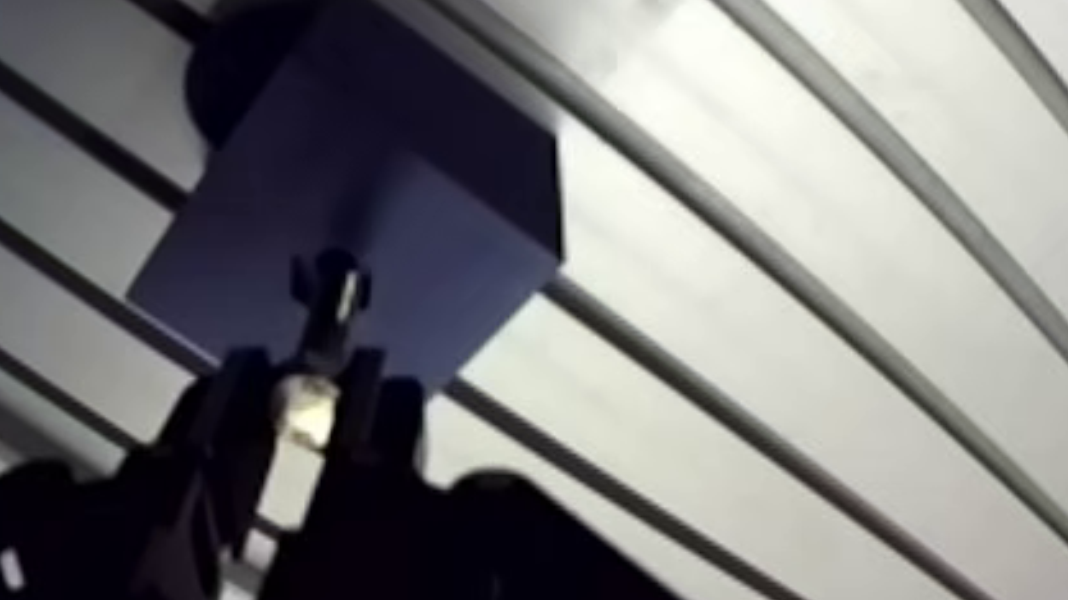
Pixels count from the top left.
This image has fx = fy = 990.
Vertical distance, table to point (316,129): 7.0cm
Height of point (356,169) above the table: 7.0cm
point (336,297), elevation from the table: 9.2cm
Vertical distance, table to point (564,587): 18.0cm
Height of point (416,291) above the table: 7.0cm
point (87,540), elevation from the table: 18.3cm
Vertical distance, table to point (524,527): 16.9cm
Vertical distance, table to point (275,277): 7.1cm
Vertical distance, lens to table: 25.8cm
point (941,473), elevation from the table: 0.0cm
